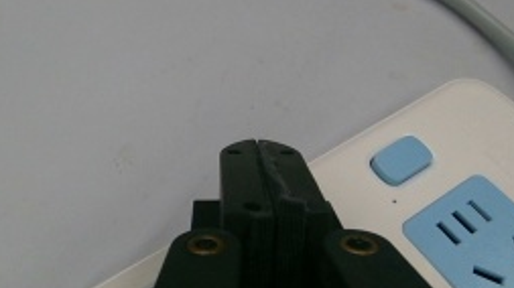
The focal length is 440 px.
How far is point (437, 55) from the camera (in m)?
0.195
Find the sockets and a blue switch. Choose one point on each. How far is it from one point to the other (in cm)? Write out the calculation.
Sockets: at (490, 246), depth ≈ 11.6 cm
Blue switch: at (401, 157), depth ≈ 13.0 cm
Difference in the image plane ≈ 3.1 cm
Depth difference = 13.0 − 11.6 = 1.4 cm
Total distance = √(difference in the image plane² + depth difference²) = √(3.1² + 1.4²) = 3.4 cm
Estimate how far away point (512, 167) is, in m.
0.130
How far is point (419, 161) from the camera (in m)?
0.130
